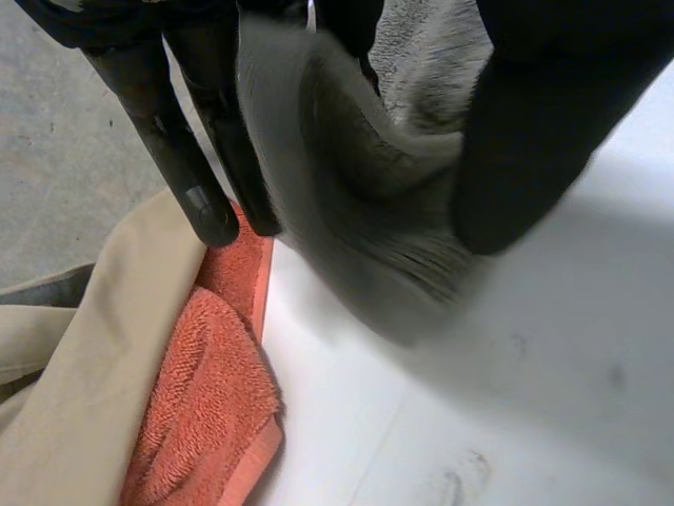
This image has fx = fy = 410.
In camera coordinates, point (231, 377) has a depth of 183mm.
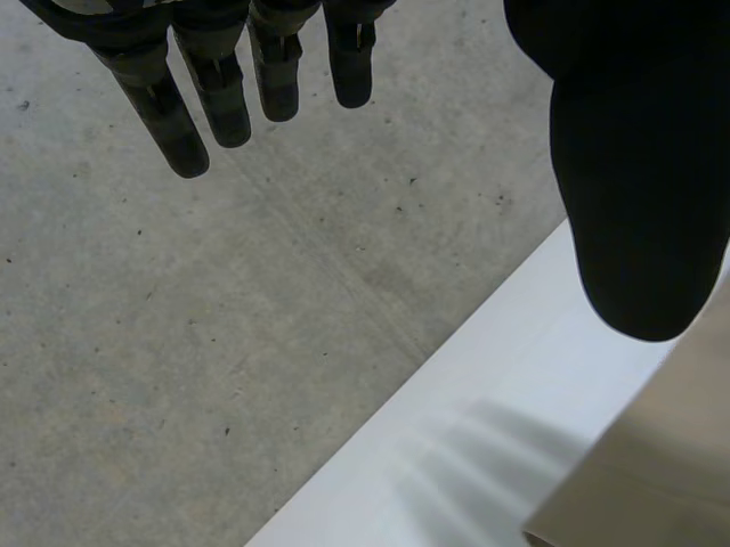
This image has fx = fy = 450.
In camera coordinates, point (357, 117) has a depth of 531mm.
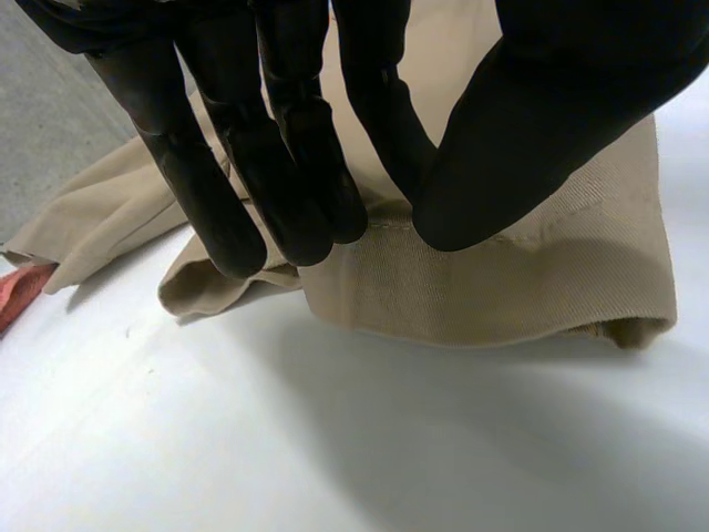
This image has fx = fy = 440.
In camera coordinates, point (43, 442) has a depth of 200mm.
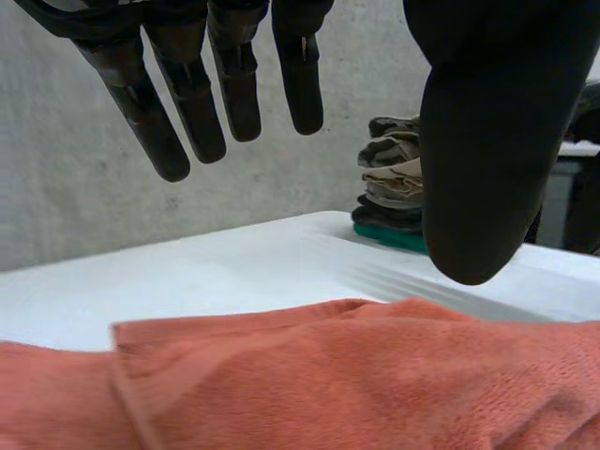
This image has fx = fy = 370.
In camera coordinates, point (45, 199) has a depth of 569mm.
